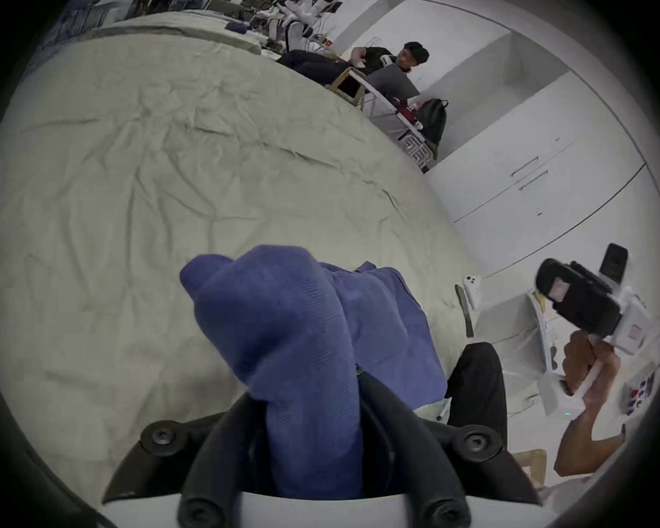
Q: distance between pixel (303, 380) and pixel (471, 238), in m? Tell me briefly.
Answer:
Straight line: 1.536 m.
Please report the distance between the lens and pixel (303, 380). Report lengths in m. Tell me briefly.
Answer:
Around 0.061 m.
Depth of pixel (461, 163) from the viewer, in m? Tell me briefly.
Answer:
Maybe 1.207 m.
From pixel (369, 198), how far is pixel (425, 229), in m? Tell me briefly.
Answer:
Best guess: 0.258 m.
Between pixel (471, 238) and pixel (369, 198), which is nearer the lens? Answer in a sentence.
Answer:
Pixel (369, 198) is closest.
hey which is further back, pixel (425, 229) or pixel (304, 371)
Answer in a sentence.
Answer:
That would be pixel (425, 229).
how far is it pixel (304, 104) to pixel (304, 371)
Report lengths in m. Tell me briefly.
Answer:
Looks like 0.609 m.
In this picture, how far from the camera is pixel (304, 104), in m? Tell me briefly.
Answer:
Depth: 0.449 m.
